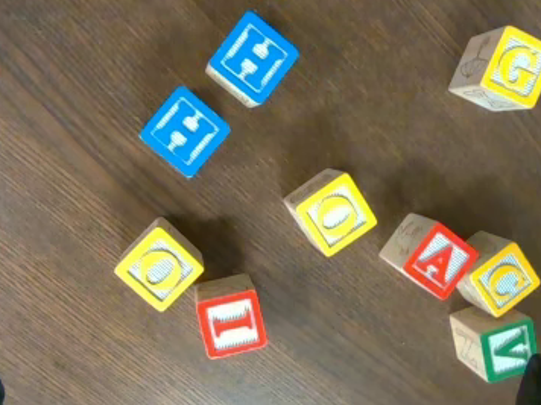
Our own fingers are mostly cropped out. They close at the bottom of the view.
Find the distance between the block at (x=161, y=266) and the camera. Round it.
Its depth is about 9 in.
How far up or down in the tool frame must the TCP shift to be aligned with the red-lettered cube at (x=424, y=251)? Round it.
It's 2 in down in the gripper's frame.
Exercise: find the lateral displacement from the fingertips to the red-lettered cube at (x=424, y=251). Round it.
I'd say 3 in right.
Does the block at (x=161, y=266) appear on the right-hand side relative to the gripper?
No
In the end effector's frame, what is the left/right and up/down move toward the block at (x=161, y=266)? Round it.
Move 2 in left and 2 in down.
